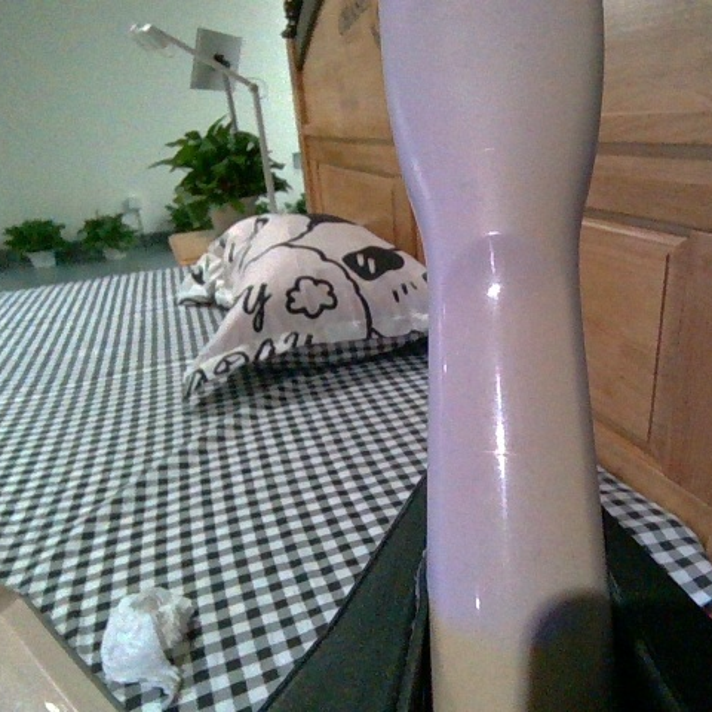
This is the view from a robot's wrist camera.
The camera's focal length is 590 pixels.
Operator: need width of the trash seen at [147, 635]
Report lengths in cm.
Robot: ~5.8 cm.
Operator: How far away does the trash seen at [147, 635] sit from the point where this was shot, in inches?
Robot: ~16.0 in.
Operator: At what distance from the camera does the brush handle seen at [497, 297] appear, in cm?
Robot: ~8.4 cm.
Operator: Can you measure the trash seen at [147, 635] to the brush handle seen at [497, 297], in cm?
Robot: ~43.4 cm.
